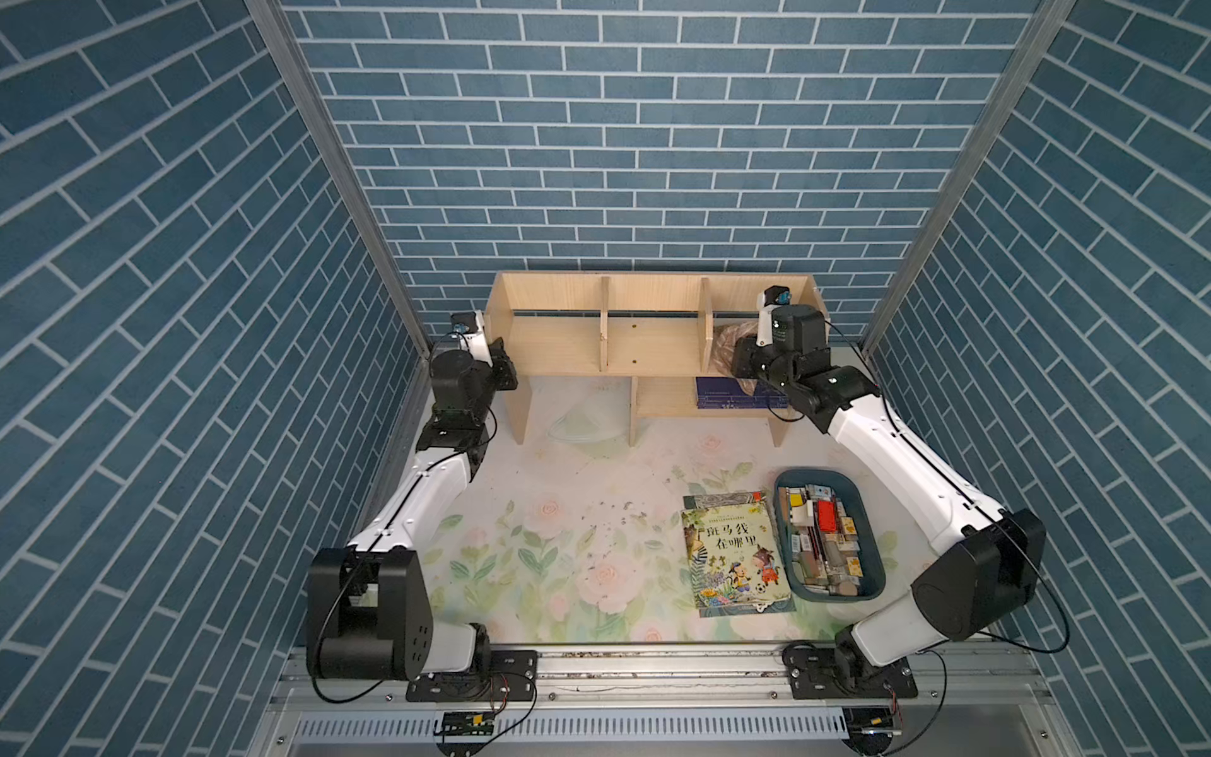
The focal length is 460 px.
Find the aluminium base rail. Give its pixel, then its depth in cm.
(1007, 668), 77.4 cm
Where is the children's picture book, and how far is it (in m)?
(737, 564), 0.860 m
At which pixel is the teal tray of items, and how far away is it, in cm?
(832, 550), 86.1 cm
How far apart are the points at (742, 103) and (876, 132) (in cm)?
26.5
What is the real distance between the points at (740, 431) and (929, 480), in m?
0.594
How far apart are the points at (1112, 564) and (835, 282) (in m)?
0.707
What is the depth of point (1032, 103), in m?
0.766
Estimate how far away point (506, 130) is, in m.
0.852
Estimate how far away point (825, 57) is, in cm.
76.8
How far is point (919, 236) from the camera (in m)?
1.015
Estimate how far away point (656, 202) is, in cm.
96.2
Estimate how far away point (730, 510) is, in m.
0.924
